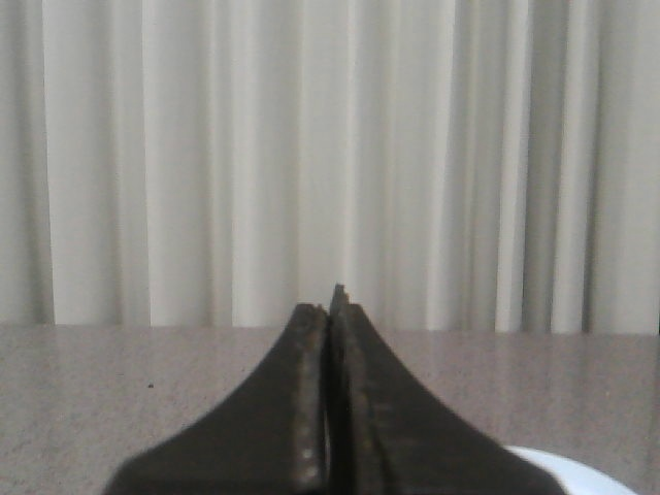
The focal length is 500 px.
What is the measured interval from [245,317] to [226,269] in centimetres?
8.2

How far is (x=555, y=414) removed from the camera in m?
0.539

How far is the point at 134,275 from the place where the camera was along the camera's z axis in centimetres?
83.4

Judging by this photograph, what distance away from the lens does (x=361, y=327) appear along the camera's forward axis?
10.7cm

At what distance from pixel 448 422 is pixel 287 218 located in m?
0.730

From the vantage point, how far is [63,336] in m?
0.772

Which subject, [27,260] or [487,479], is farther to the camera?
[27,260]

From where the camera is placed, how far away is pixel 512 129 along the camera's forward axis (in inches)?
29.35

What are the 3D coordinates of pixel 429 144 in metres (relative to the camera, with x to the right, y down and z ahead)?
(0.148, -0.120, 0.762)

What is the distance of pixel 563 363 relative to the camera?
66.8 centimetres

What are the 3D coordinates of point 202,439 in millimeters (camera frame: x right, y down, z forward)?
(-16, 27, 64)

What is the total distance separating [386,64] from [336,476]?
0.728 metres

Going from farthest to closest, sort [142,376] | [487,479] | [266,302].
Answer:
[266,302]
[142,376]
[487,479]

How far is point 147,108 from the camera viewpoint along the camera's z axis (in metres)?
0.767

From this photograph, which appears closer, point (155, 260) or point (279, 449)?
point (279, 449)

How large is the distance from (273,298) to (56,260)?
0.348 meters

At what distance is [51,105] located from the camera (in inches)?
30.48

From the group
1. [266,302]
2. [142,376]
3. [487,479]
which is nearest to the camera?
[487,479]

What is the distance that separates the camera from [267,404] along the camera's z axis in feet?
0.244

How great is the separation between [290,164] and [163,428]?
1.374 feet

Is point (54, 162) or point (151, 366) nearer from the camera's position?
point (151, 366)

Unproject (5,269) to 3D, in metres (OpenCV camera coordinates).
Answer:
(-0.522, 0.072, 0.819)

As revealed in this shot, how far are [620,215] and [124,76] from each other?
0.788m
